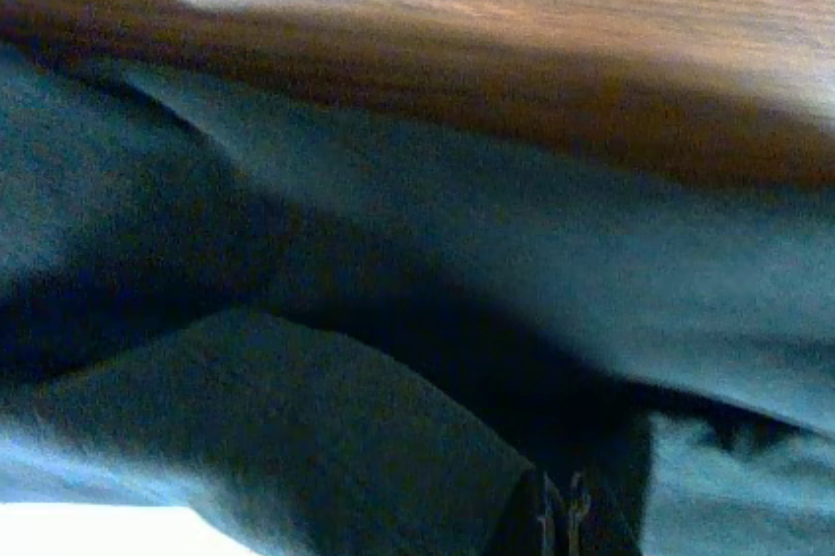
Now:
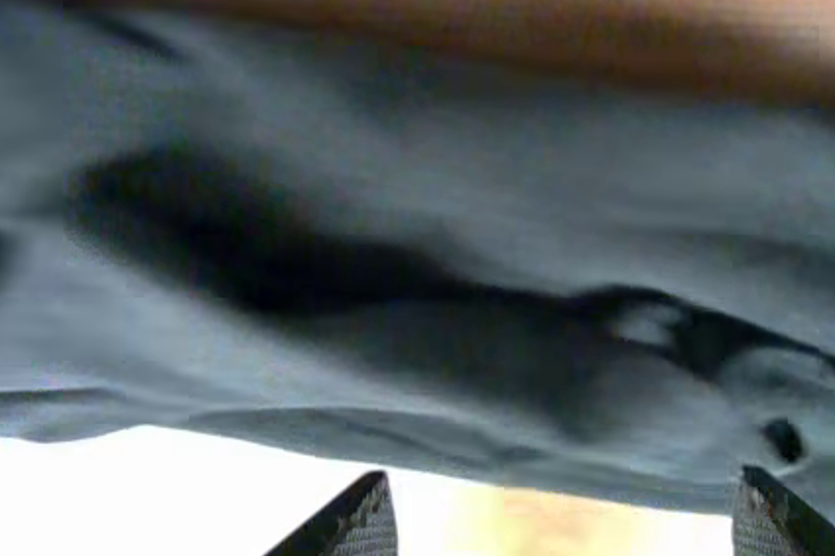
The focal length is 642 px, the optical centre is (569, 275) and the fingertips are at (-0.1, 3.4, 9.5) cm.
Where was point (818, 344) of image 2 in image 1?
out of view
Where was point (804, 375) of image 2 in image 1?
out of view
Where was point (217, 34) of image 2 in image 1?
[211, 98]
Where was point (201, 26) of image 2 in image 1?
[193, 89]
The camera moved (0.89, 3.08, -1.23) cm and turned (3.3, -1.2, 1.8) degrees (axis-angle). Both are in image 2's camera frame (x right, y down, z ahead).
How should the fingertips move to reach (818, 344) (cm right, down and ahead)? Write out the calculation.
In image 1: out of view, so can't triangulate
Depth ≈ 19.9 cm
Right of the camera = (x − centre x) × depth ÷ focal length = (818 − 569) × 19.9 ÷ 642 = 7.7 cm
Down from the camera = (y − centre y) × depth ÷ focal length = (344 − 275) × 19.9 ÷ 642 = 2.1 cm
From the fingertips = (right, down, depth) − fingertips = (7.7, 2.1, 19.9) − (-0.1, 3.4, 9.5) = (7.8, -1.3, 10.4) cm
If I closed now, would that point be between the fingertips? no
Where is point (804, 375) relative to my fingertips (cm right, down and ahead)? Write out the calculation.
In image 1: out of view, so can't triangulate
Depth ≈ 20.5 cm
Right of the camera = (x − centre x) × depth ÷ focal length = (804 − 569) × 20.5 ÷ 642 = 7.5 cm
Down from the camera = (y − centre y) × depth ÷ focal length = (375 − 275) × 20.5 ÷ 642 = 3.2 cm
From the fingertips = (right, down, depth) − fingertips = (7.5, 3.2, 20.5) − (-0.1, 3.4, 9.5) = (7.6, -0.2, 11.0) cm
If I closed now, would that point be between the fingertips? no
